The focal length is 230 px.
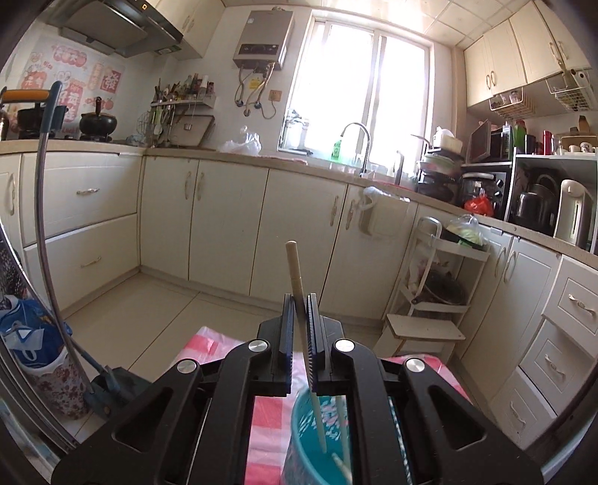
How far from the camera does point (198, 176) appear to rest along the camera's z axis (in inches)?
41.71

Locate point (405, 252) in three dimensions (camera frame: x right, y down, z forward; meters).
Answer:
(0.553, 0.052, 1.085)

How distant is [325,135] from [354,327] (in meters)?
1.31

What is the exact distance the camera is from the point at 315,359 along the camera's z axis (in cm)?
7.9

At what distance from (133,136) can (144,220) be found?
55.8 cm

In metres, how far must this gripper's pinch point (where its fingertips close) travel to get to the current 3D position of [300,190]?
0.96

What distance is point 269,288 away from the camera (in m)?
1.19

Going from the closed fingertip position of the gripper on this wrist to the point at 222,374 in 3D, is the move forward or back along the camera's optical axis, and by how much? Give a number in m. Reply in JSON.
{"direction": "back", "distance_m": 0.069}

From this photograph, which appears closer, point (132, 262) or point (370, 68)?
point (132, 262)

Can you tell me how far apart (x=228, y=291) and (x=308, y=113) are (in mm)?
1336

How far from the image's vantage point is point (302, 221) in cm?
108.7

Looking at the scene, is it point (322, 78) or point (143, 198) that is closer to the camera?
point (143, 198)

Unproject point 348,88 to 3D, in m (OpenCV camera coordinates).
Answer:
(0.389, -1.183, 1.446)

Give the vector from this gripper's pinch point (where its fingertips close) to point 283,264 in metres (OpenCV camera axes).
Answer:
(-0.067, 0.074, 1.019)

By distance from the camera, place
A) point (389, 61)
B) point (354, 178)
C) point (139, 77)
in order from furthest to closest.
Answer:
1. point (389, 61)
2. point (139, 77)
3. point (354, 178)

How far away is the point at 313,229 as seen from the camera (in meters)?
1.09

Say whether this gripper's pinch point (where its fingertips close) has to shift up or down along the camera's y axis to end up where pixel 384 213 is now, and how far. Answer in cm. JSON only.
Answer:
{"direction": "up", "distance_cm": 15.7}

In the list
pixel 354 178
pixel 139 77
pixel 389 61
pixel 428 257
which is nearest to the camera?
pixel 428 257

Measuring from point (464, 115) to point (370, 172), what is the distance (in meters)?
1.01

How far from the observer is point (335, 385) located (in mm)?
67

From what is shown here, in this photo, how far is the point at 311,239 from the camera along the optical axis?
110.5 cm

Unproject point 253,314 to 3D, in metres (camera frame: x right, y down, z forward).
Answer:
(-0.234, 0.384, 1.170)

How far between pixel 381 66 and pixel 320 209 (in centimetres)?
143.8

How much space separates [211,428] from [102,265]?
1.29 metres

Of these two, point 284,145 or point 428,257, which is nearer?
point 428,257

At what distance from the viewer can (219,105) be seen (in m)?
1.44

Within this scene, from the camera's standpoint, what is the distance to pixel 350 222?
1.07m
